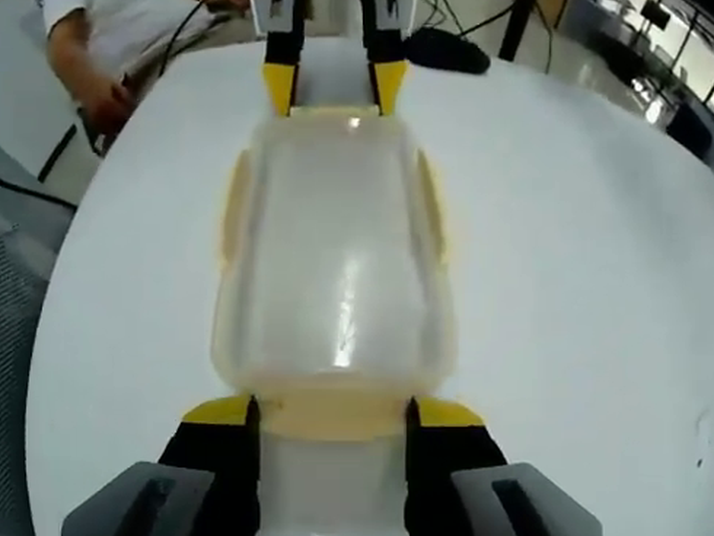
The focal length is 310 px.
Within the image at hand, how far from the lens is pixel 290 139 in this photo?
19.1 centimetres

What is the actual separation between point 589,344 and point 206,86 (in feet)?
1.271

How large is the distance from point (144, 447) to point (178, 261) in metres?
0.112

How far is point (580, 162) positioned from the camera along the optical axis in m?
0.224

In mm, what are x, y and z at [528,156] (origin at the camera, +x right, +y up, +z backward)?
(144, 91, -217)

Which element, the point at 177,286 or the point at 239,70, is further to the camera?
the point at 239,70

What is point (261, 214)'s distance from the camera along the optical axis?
168 mm

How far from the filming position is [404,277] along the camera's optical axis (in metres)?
0.157

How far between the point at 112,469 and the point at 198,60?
40.8cm

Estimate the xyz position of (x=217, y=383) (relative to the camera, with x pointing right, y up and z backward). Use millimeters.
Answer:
(-68, -58, -135)

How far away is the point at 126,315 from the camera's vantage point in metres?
0.144

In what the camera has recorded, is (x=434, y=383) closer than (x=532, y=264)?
Yes

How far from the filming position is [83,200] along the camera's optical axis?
18.0 cm

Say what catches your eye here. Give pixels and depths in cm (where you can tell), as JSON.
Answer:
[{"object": "white shirt", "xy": [127, 5]}, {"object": "end latch", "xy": [334, 411], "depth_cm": 11.2}]

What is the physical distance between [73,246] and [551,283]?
34.0 cm

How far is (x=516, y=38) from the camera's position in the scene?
0.418 metres

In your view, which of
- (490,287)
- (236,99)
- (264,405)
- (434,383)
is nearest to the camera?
(264,405)

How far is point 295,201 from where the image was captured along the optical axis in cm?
17.0
